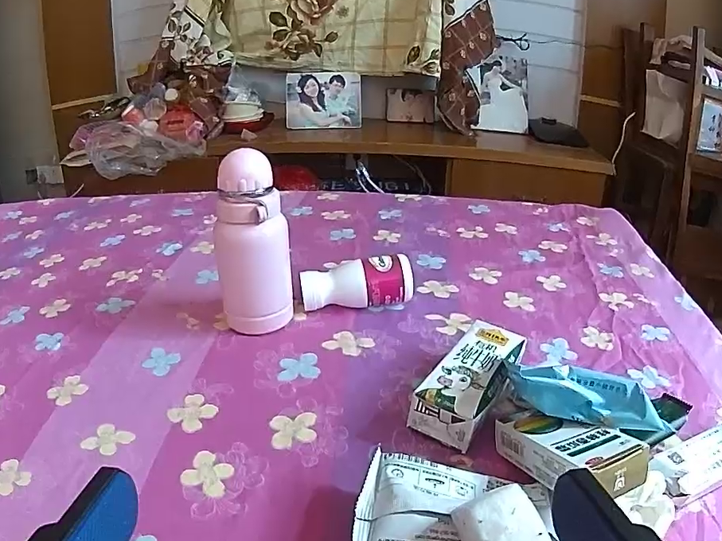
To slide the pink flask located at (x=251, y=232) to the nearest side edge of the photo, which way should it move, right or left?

Left.

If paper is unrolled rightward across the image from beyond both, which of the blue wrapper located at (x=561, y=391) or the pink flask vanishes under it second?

The blue wrapper.

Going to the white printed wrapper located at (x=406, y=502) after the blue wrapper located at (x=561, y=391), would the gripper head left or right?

Left.

